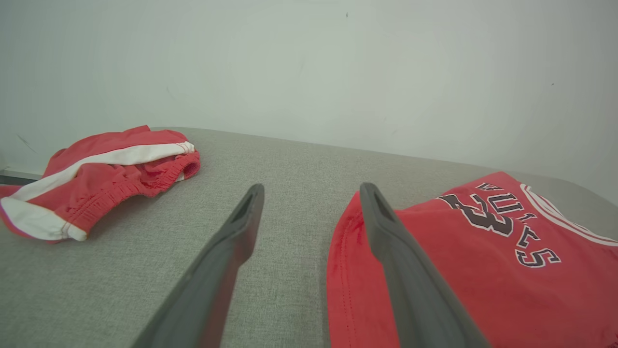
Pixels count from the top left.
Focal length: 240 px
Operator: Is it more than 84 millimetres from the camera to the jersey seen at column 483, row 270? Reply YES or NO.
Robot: YES
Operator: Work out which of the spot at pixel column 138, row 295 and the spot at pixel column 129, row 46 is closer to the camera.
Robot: the spot at pixel column 138, row 295
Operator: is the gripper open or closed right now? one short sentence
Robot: The gripper is open.
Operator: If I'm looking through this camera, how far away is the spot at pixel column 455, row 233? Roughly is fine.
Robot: roughly 218 millimetres
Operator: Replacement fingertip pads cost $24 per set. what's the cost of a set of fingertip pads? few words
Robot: $24 per set
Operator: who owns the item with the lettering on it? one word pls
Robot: Unknown
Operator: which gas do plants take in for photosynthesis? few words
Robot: carbon dioxide
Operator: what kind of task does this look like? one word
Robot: Laundry
